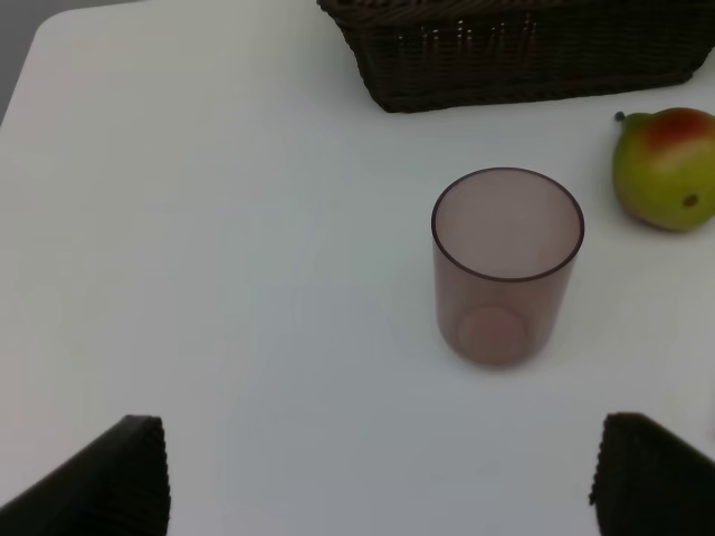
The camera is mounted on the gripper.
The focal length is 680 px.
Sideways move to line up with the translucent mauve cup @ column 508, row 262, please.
Approximately 0.070 m to the right.
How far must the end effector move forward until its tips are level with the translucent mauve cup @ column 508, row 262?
Around 0.211 m to go.
